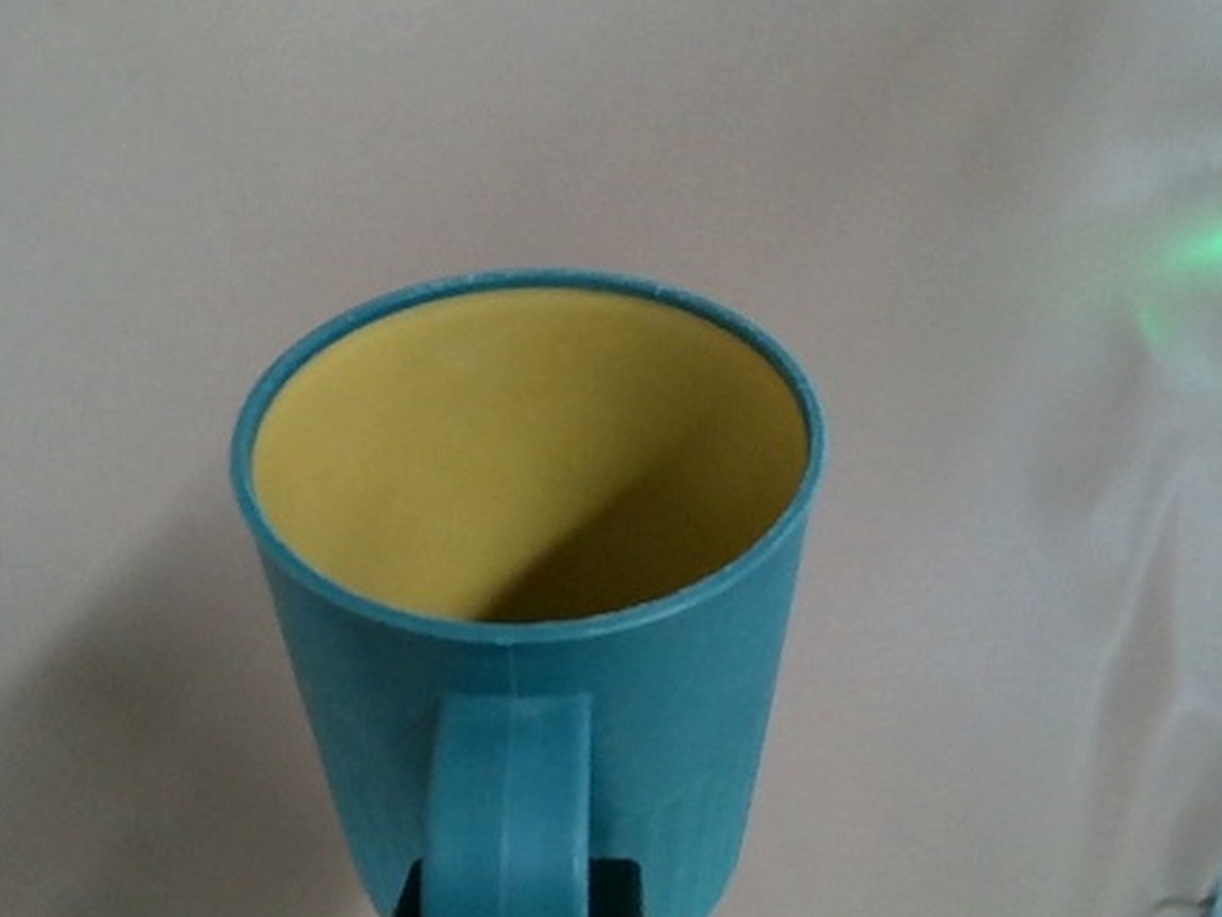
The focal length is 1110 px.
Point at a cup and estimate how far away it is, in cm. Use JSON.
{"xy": [529, 489], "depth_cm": 20.4}
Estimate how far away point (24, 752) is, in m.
0.299
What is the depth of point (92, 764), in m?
0.310
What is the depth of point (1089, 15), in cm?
80.3
